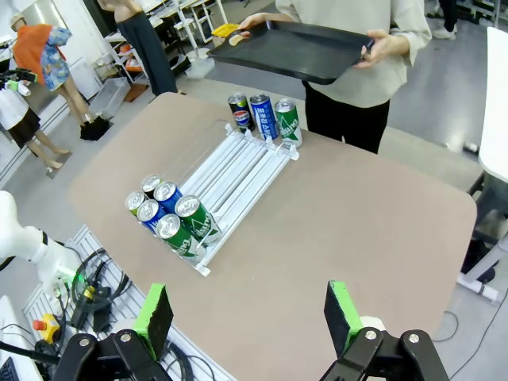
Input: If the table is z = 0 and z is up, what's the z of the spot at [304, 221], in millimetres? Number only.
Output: 0
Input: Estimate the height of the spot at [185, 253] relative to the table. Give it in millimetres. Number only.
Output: 69
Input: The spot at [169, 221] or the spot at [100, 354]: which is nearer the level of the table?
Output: spot at [169, 221]
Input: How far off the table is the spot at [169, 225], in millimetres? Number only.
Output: 144
